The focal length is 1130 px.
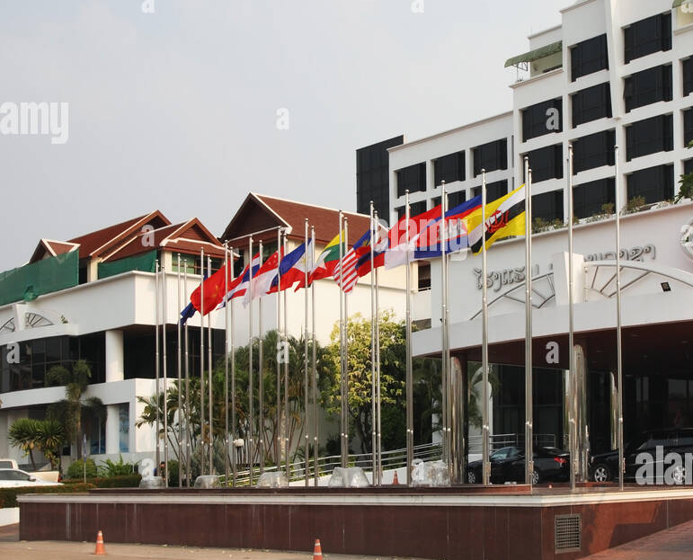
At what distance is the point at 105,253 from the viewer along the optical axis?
64.4 m

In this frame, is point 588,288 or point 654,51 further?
point 654,51

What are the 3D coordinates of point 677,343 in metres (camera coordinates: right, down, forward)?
(10.69, 2.07, 36.02)

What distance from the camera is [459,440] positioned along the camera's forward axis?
3622 cm

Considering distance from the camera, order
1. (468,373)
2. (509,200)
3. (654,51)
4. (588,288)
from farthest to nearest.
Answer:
(654,51) > (468,373) > (588,288) > (509,200)

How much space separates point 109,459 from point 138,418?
239 cm

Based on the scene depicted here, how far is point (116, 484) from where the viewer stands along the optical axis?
143 feet

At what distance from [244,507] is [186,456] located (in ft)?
30.5

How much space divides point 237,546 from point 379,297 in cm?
3455

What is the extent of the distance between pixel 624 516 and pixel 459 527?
3298 millimetres

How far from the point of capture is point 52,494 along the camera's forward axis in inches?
1329

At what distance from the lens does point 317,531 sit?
24594mm

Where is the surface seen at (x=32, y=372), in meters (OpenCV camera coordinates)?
(-17.00, 5.03, 62.72)

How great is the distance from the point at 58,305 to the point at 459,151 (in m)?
24.2

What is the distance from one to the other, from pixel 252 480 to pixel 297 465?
16397 mm

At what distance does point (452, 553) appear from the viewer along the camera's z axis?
2153 centimetres

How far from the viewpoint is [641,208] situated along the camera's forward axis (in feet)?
137

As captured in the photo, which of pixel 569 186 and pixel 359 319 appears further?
pixel 359 319

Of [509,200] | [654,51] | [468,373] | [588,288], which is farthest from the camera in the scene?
[654,51]

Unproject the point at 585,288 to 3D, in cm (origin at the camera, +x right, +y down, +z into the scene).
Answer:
(750, 28, 3515)

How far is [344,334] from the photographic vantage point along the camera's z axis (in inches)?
1112

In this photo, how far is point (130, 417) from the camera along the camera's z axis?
56264mm

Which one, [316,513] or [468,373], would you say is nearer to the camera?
[316,513]
